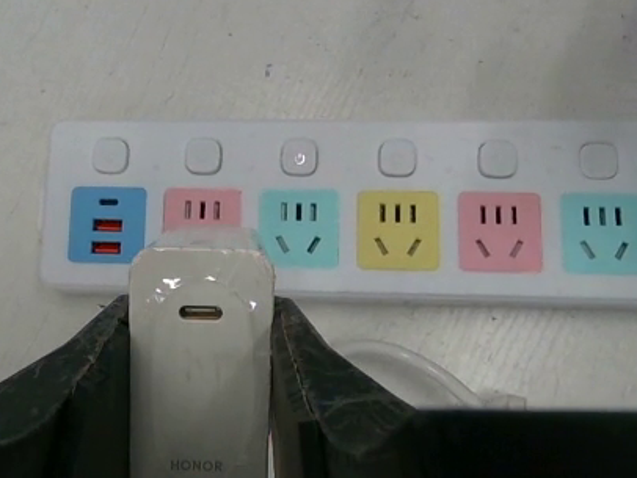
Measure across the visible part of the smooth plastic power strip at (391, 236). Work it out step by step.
True span ≈ 7.6 cm
Edges: (391, 123), (391, 298)
Apparent span = 298 - 123 = 175 px
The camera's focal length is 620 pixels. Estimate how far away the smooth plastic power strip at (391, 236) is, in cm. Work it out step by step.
Depth = focal length × true span / apparent span = 620 × 7.6 / 175 = 26.9 cm
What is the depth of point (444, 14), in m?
0.303
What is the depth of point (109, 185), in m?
0.276
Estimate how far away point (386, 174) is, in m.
0.264
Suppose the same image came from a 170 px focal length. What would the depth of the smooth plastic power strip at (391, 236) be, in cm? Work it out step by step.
Depth = focal length × true span / apparent span = 170 × 7.6 / 175 = 7.4 cm
